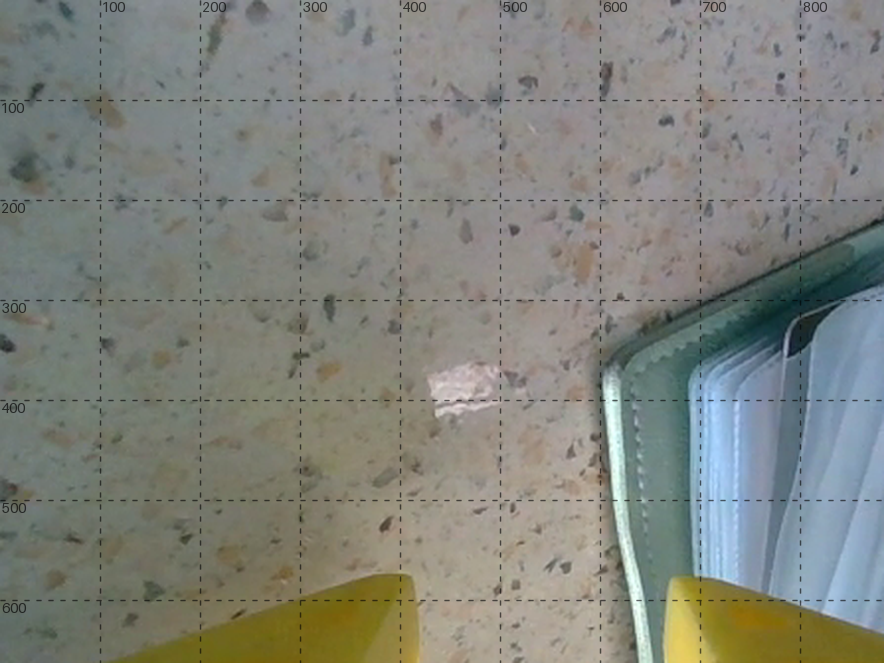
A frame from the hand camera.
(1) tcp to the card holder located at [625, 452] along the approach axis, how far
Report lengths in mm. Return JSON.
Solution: {"answer_mm": 29}
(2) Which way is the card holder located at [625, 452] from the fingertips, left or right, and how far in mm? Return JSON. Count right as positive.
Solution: {"right_mm": 13}
